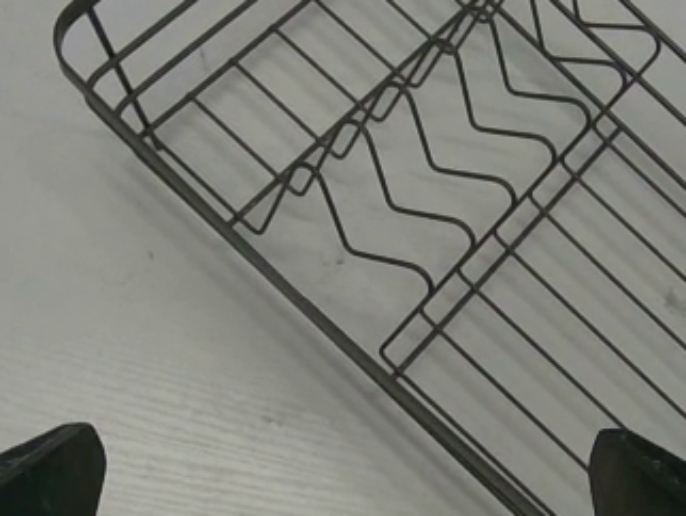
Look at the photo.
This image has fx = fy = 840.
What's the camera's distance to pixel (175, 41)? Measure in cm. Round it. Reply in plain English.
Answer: The depth of pixel (175, 41) is 46 centimeters.
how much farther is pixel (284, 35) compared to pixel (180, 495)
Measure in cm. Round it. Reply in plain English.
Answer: The front-to-back separation from pixel (180, 495) back to pixel (284, 35) is 8 centimeters.
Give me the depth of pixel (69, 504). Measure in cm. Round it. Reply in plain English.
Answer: From the viewpoint of this photo, pixel (69, 504) is 13 centimeters away.
